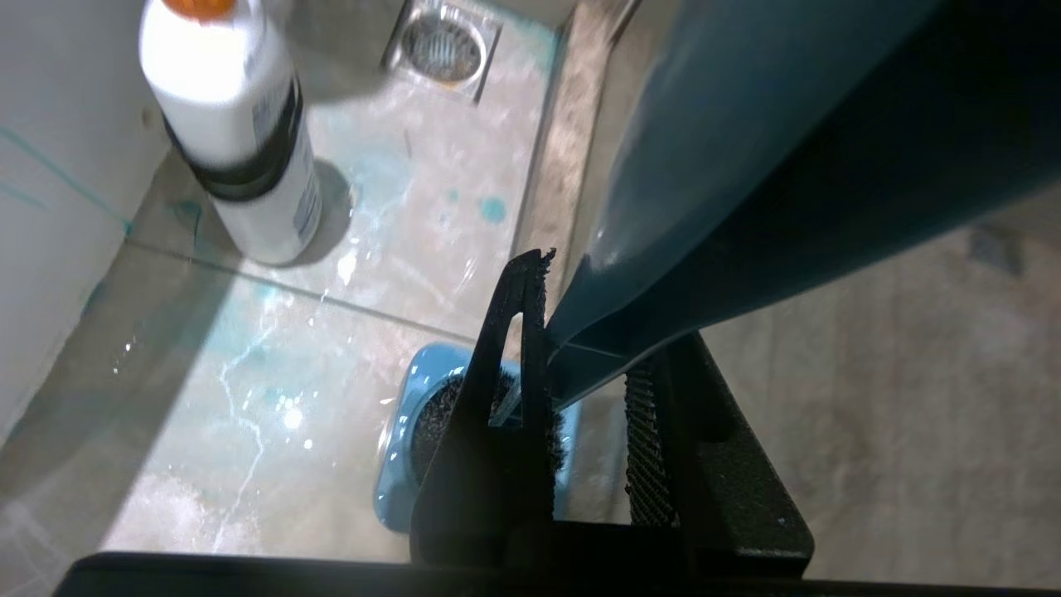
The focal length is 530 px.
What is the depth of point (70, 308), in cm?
39.1
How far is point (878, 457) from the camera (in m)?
0.550
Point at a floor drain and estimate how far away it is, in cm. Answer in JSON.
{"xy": [443, 46], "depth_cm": 57.1}
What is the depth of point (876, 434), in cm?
55.8
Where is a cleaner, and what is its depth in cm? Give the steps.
Location: (239, 140)
Edge pixels: (173, 143), (303, 108)
Apparent size = √((303 − 173)² + (143 − 108)²) = 135 px
True size ≈ 7.8 cm
Depth = focal length × true size ÷ apparent size = 530 × 7.8 ÷ 135 = 30.6 cm
